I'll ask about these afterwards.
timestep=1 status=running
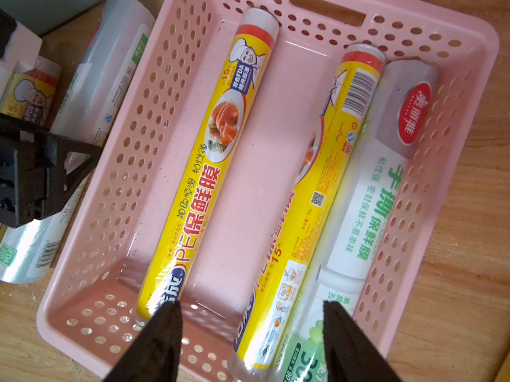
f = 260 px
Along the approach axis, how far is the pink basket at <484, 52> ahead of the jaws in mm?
about 139 mm
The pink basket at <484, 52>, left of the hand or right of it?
right
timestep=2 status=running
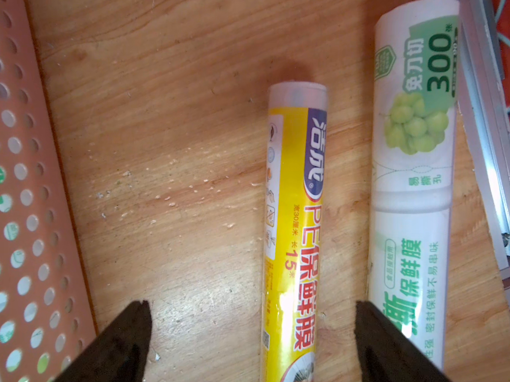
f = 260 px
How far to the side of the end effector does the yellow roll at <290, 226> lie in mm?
right: 20 mm
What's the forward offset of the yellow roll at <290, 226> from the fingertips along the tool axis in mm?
about 69 mm
